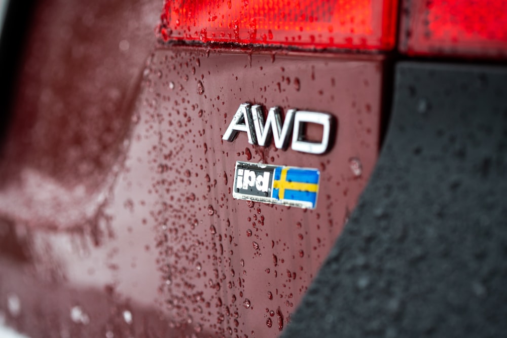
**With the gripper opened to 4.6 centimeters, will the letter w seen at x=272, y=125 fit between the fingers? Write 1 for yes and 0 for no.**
1

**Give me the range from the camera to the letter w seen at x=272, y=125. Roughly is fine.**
About 55 centimeters.

